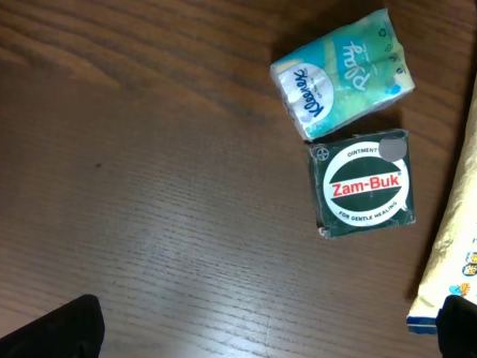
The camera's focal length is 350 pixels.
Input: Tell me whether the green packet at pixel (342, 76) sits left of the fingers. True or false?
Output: false
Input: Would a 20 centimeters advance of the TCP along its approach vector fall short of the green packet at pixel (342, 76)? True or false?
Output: false
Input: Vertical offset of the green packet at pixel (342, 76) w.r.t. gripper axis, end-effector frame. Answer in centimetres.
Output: 4.4 centimeters up
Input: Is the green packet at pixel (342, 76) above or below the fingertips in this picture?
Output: above
